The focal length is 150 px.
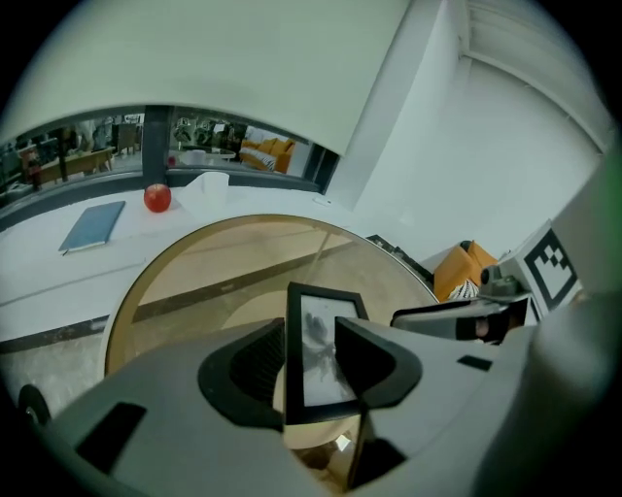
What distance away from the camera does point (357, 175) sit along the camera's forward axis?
0.787 m

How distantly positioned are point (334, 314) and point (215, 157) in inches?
41.96

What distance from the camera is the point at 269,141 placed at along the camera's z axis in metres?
2.752

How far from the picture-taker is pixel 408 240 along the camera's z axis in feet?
5.041

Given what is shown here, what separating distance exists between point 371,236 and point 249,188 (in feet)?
4.518

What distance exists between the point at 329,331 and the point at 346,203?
2.777 ft

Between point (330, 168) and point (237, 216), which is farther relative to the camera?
point (330, 168)

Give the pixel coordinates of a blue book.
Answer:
(92,225)

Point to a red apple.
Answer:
(157, 197)

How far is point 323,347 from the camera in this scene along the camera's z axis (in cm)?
13.6

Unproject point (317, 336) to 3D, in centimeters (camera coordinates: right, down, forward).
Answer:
(0.7, 9.5, 14.5)

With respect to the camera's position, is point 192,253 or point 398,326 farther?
point 192,253

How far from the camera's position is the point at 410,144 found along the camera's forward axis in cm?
79.5

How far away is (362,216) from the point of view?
1.033m

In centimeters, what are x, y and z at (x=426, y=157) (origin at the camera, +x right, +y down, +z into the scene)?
(122.1, -97.3, 116.9)

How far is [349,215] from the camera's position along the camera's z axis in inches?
33.93

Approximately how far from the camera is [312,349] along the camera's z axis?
0.131m

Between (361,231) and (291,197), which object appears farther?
(361,231)

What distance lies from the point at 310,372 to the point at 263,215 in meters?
0.321
